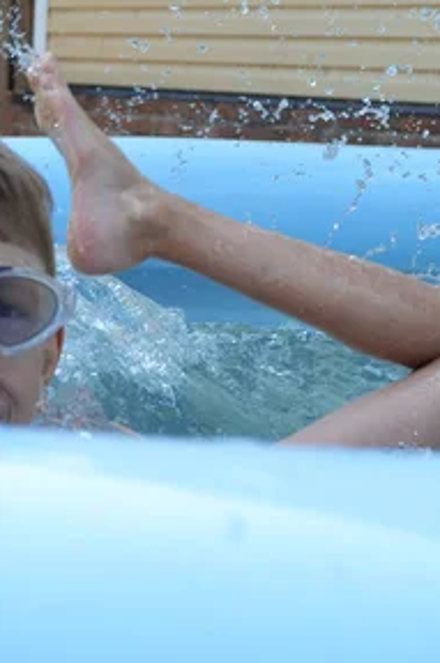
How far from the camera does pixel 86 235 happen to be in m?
2.48

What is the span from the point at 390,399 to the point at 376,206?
2399mm

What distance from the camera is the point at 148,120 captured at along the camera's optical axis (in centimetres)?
956

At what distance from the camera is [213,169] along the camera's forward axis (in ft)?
16.6

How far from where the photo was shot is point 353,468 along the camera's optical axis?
96cm

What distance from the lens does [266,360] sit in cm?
409

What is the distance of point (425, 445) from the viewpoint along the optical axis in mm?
2564

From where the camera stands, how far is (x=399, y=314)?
2.60 metres

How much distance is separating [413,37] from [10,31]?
17.3 feet

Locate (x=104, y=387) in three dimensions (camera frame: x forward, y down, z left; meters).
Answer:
(3.64, 0.12, 0.24)

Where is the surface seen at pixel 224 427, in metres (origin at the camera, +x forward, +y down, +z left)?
(3.59, 0.19, -0.01)

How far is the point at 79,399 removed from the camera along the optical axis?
3.47 m

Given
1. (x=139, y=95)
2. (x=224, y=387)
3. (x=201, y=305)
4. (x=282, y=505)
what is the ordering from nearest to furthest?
(x=282, y=505), (x=224, y=387), (x=201, y=305), (x=139, y=95)

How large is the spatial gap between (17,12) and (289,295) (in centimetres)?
1053

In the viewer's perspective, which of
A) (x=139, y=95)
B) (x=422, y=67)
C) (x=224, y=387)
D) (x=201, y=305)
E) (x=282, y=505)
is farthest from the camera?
(x=139, y=95)

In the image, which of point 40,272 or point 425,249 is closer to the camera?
point 40,272

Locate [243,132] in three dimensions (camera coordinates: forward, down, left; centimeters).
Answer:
(887, -100, -12)

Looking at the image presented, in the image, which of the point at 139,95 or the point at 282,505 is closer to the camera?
the point at 282,505

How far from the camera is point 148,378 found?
3.72 m

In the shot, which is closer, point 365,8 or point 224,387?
point 224,387

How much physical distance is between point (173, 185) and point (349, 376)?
1.33 m

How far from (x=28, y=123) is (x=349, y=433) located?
8985mm

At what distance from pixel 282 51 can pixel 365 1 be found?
0.63 m
